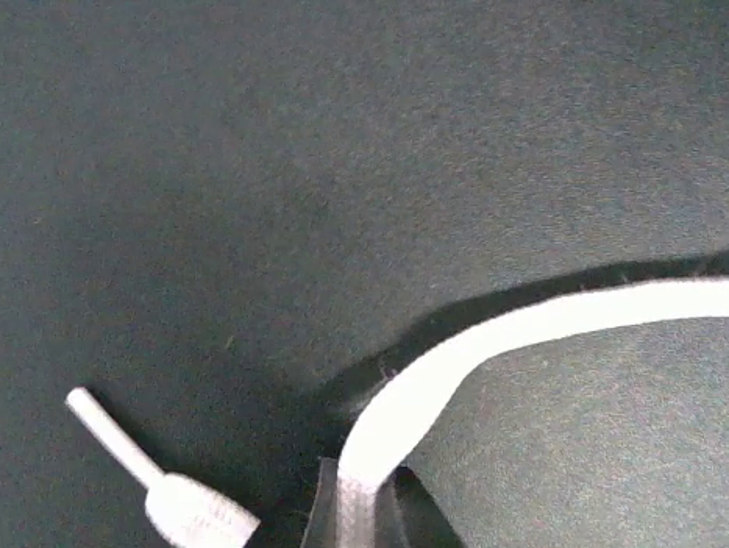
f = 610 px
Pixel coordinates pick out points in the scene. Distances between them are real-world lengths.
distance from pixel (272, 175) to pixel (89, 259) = 30 millimeters.
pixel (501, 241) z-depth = 98 millimeters.
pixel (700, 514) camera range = 105 millimeters.
